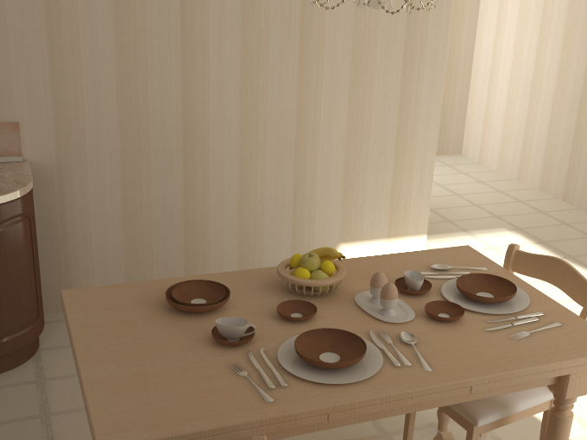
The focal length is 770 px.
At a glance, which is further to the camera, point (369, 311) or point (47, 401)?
point (47, 401)

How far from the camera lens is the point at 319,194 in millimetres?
4386

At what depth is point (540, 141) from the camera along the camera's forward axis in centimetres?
653

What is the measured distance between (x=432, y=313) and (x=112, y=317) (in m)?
1.00

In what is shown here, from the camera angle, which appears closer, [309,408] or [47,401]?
[309,408]

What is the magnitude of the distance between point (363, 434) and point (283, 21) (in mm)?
2119

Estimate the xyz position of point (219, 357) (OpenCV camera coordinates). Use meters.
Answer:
(-0.21, 0.39, 2.14)

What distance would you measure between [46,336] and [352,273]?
6.01ft

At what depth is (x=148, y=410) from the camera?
1.88 metres

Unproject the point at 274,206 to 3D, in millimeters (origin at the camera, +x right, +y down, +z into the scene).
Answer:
(-103, -74, 4307)

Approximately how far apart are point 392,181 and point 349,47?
843 mm

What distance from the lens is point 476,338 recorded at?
7.53 feet

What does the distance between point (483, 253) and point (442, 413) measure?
7.19 feet

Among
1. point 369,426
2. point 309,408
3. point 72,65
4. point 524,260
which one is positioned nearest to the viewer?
point 309,408

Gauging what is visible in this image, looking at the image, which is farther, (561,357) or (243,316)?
(243,316)

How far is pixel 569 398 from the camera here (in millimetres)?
2357

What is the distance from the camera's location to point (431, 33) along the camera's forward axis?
430 centimetres

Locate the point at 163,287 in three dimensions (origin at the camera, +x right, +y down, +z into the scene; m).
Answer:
(-0.43, 0.23, 2.56)

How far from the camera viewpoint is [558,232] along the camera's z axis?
557 cm

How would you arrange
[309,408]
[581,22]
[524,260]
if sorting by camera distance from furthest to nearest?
1. [581,22]
2. [524,260]
3. [309,408]

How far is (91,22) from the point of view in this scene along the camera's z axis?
3658 millimetres

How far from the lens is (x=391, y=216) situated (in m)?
4.61

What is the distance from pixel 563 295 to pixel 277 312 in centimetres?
268
